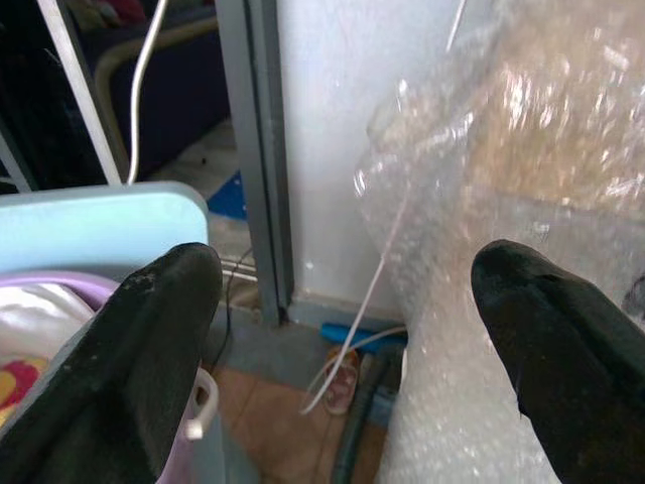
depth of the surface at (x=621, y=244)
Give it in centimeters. 14.1
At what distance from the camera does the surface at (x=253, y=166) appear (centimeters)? 79.2
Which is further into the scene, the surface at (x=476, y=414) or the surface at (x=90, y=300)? surface at (x=90, y=300)
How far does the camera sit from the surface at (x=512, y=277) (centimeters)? 8.6
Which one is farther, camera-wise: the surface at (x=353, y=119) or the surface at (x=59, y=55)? surface at (x=59, y=55)
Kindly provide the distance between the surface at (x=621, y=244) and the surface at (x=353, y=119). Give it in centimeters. 64.2
